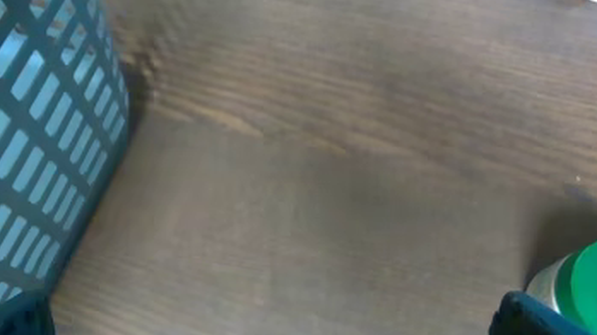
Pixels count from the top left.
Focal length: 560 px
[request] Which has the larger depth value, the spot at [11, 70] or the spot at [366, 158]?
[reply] the spot at [366, 158]
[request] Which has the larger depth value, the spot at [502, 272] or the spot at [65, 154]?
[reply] the spot at [502, 272]
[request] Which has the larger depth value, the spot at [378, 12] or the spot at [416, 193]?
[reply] the spot at [378, 12]
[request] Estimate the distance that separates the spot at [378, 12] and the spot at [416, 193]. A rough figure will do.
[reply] 180 mm
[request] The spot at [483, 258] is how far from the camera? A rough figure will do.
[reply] 427 mm
